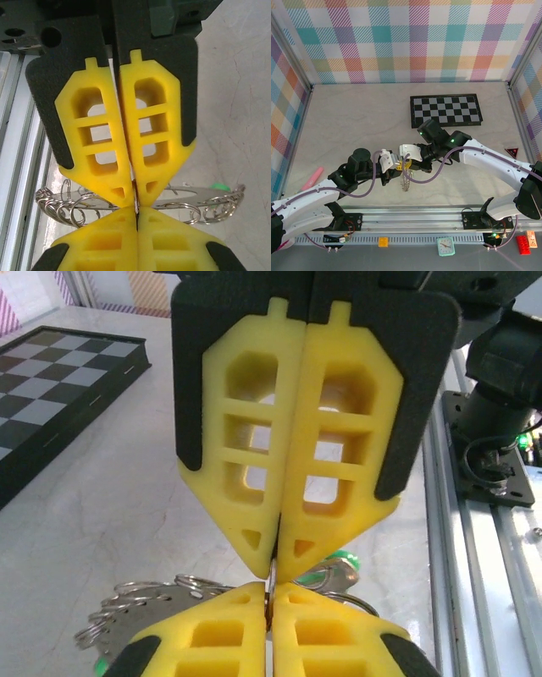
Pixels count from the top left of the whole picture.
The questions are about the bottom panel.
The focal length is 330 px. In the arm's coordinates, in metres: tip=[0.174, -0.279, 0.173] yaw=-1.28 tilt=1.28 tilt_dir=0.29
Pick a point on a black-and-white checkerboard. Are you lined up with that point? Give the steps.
Black-and-white checkerboard: pixel (50, 381)
Where the gripper would land if lowered straight down: (269, 601)
Gap right in the image ~ -0.259 m
Gap up in the image ~ 0.327 m
Image right, in the arm's axes = (cos(yaw), sin(yaw)) = (cos(-1.28), sin(-1.28)) = (0.287, -0.958)
Image up, in the arm's axes = (-sin(yaw), cos(yaw)) = (0.958, 0.287)
Move = gap right * image right + gap up * image up = -0.259 * (0.287, -0.958) + 0.327 * (0.958, 0.287) = (0.239, 0.342) m
Goal = tip + move = (0.174, -0.279) + (0.239, 0.342) = (0.413, 0.063) m
Length of the move = sqrt(0.239**2 + 0.342**2) = 0.417 m
Lined up (within 0.02 m)? 0.417 >= 0.02, so no
